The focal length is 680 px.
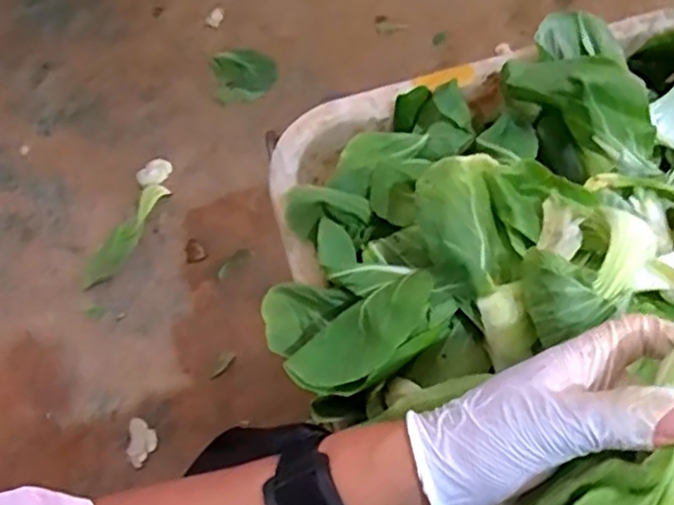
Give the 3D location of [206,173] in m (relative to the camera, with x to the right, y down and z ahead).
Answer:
(-0.189, -0.112, 0.999)

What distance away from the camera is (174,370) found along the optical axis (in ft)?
2.774

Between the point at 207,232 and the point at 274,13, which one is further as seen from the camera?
the point at 274,13

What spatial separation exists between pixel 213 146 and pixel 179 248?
0.177 metres

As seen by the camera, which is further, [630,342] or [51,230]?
[51,230]

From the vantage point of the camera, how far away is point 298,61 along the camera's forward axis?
108.8 centimetres

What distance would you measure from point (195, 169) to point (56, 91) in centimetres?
25.3

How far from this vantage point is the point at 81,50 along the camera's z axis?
3.625 ft

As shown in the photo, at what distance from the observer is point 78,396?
82.9cm

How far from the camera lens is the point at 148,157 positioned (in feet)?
3.348

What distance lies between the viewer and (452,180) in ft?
1.471

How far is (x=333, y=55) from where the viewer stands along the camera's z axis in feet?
3.606

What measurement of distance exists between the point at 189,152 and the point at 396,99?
51.5 cm

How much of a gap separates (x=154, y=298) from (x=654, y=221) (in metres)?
0.633

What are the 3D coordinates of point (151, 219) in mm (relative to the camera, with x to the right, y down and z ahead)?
(-255, -44, 945)

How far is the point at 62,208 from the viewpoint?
96.8 cm

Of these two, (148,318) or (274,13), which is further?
(274,13)

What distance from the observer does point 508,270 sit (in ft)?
1.432

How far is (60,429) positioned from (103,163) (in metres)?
0.397

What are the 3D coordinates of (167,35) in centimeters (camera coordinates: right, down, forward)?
(-27.1, -34.2, 112.5)

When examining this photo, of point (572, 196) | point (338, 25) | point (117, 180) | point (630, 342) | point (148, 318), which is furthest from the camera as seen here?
point (338, 25)

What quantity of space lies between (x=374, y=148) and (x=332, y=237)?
0.098 m

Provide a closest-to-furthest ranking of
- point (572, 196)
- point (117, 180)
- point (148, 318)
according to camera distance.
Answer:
point (572, 196) → point (148, 318) → point (117, 180)
